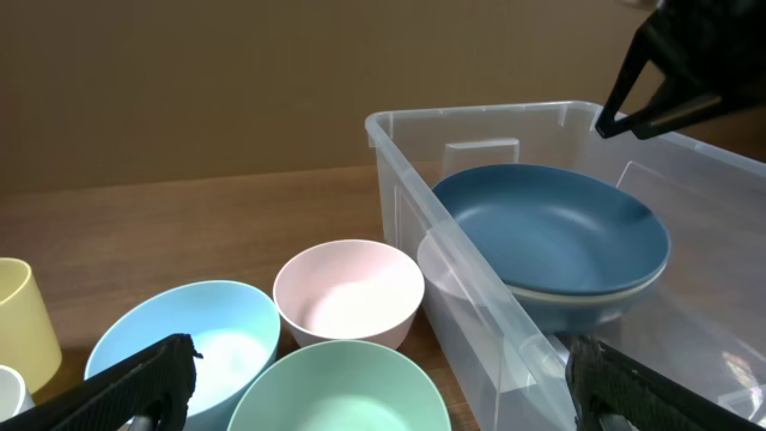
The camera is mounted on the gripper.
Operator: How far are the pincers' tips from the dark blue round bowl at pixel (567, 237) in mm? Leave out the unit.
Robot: 352
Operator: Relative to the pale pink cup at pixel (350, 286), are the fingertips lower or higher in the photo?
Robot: lower
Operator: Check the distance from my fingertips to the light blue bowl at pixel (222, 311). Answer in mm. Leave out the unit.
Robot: 259
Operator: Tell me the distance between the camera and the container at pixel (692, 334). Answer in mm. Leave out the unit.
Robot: 322
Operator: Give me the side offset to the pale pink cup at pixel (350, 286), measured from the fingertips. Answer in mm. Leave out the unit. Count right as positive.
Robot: -32
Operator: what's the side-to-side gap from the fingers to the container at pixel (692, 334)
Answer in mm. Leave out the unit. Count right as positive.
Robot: 259
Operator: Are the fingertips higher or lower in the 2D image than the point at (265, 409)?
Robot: higher
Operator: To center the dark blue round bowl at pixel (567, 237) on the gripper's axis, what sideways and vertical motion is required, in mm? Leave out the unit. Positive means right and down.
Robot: 186, 120
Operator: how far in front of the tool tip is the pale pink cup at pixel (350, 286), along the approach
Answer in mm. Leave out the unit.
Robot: 224
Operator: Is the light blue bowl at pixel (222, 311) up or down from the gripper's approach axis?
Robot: down
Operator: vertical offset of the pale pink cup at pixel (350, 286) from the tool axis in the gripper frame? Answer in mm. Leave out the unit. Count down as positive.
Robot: 144
